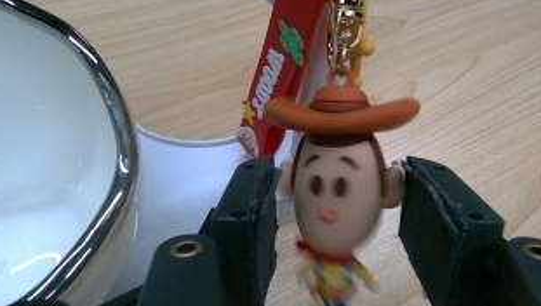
What's farther from the viewpoint: the red strap at pixel <277, 54> or the spot at pixel <240, 246>? Tell me briefly. It's the red strap at pixel <277, 54>.
Checking: how far is the spot at pixel <423, 108> from my camera right now? Tell me briefly. I'd estimate 0.235 meters.
In terms of distance to the camera, which is greater: the spot at pixel <2, 162> or the spot at pixel <367, 192>? Tell me briefly. The spot at pixel <2, 162> is more distant.
At what distance from the camera does the cowboy figure keychain at pixel <338, 193> appear? Tell me briefly. About 0.089 meters from the camera.
Which is closer to the camera if you compare the spot at pixel <430, 190> and the spot at pixel <173, 232>? Tell me briefly. Should be the spot at pixel <430, 190>.
